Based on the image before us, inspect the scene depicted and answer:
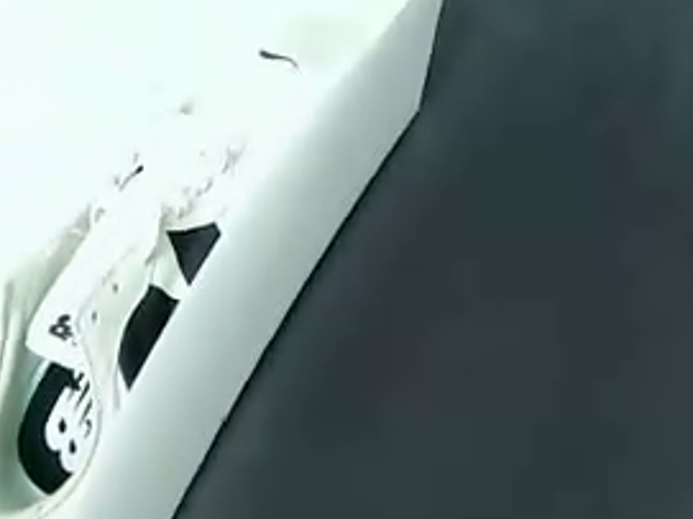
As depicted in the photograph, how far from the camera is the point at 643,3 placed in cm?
37.1

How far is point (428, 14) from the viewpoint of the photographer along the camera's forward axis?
23.1cm

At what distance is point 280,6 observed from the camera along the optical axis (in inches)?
11.91

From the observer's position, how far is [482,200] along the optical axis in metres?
0.32

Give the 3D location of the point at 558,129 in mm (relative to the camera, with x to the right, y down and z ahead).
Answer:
(136, -92, 334)

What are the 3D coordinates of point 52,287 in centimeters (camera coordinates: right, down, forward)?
(-13.6, 0.6, 22.5)

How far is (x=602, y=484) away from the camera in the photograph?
10.66 inches

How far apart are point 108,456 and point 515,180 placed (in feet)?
0.89

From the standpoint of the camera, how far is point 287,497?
276 millimetres

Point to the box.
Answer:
[341,52]

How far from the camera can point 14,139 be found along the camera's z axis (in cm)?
34.1

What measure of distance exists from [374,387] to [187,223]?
134mm

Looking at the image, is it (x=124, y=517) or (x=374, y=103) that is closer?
(x=124, y=517)

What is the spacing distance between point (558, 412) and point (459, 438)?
61mm

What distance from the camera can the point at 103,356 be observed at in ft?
0.68

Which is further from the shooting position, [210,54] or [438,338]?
[210,54]

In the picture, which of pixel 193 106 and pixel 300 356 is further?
pixel 300 356

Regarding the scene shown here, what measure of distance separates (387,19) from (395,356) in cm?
18.0
